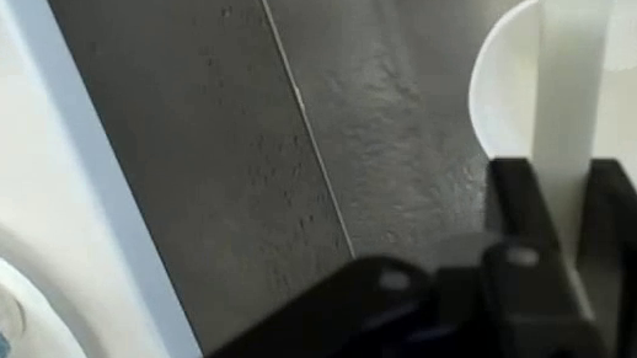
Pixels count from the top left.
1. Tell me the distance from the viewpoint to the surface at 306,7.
46.3 cm
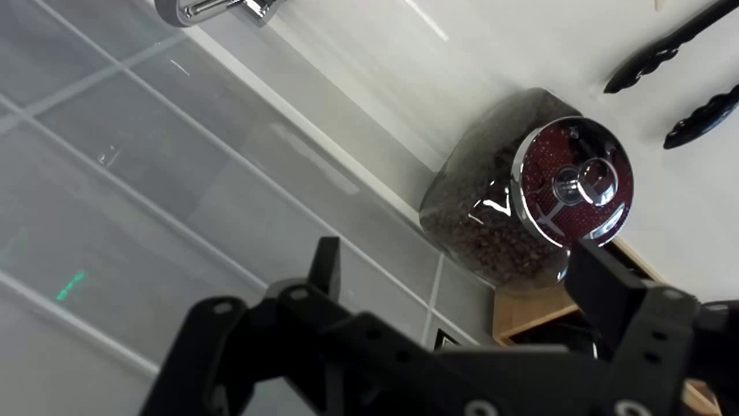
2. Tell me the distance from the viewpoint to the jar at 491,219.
44.6 cm
